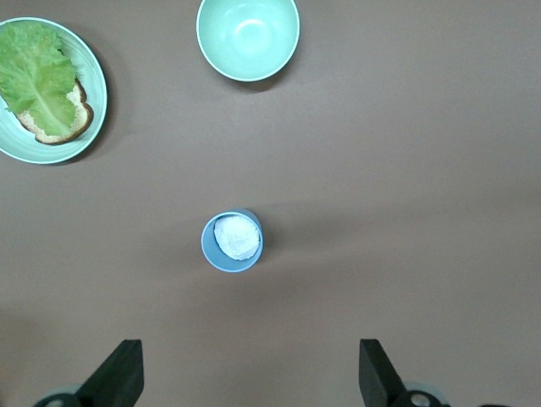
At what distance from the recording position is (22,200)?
0.564 metres

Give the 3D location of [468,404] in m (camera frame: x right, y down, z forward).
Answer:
(0.335, 0.340, 0.606)

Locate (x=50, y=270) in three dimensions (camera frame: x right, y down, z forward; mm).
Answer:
(-348, 107, 580)

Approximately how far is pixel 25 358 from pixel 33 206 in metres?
0.258

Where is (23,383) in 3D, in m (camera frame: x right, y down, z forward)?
(-0.414, 0.301, 0.612)

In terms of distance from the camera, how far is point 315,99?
535 mm

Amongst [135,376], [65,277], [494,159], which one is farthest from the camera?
[65,277]

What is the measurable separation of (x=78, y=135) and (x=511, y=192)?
0.651m

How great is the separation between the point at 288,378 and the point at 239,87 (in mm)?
468

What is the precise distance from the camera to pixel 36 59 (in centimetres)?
50.3

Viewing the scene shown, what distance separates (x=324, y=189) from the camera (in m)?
0.555

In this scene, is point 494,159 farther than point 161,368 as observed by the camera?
No

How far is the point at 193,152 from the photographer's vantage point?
549mm

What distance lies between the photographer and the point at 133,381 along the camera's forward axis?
5.53 inches

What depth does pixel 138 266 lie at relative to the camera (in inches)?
22.74

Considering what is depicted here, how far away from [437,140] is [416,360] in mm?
357

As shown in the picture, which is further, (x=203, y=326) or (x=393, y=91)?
(x=203, y=326)

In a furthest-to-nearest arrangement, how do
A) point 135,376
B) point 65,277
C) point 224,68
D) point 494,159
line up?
1. point 65,277
2. point 494,159
3. point 224,68
4. point 135,376

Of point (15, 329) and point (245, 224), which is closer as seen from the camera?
point (245, 224)

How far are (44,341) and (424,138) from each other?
2.244ft

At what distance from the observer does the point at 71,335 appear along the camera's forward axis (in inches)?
23.51

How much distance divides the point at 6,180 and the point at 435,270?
67.6cm

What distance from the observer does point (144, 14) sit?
1.708ft
